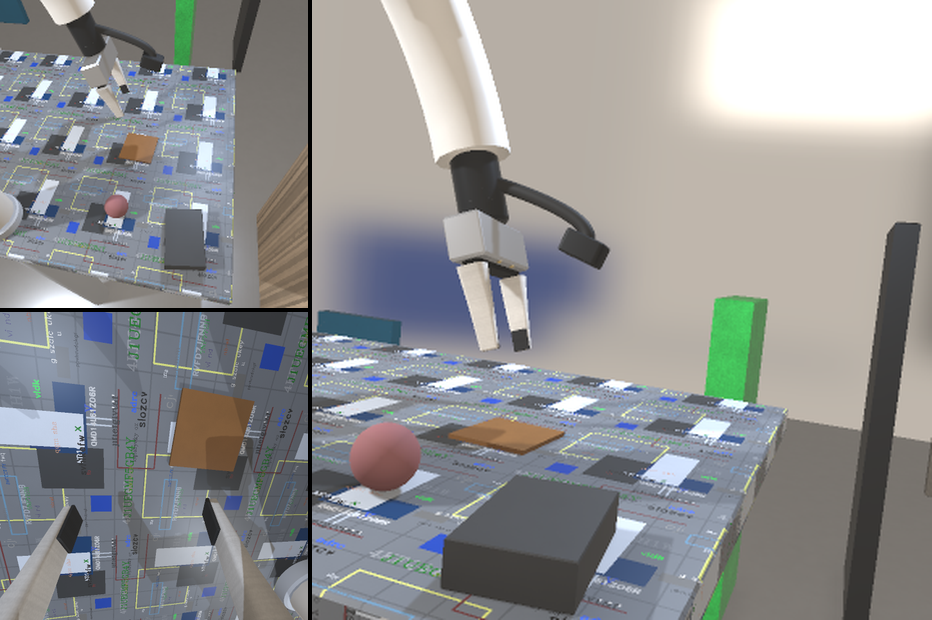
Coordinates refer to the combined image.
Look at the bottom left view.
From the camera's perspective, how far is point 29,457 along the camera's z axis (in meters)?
0.145

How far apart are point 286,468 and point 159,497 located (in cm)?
15.3

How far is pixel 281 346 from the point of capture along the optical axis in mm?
143

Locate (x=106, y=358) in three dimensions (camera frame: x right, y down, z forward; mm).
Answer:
(-37, -84, 129)

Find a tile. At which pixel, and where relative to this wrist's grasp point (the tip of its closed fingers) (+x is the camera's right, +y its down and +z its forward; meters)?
[209,430], offset (0.061, -0.062, 0.049)

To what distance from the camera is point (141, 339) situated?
12.8 centimetres

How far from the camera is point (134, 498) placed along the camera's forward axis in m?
0.172

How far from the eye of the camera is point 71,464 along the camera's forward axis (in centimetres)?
15.1

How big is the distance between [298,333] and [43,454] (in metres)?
0.249

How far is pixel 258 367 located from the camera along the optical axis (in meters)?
0.146

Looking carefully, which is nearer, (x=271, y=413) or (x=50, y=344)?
(x=50, y=344)

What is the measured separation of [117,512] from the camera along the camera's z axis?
174 mm

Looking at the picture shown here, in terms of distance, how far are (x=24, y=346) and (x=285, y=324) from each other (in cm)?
21.0

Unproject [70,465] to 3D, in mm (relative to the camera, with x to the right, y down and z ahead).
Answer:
(-77, 0, 152)

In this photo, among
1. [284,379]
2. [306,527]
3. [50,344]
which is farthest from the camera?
[306,527]

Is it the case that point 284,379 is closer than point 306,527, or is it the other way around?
point 284,379

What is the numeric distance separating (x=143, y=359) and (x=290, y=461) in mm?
192

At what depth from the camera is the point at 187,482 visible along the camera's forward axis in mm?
175
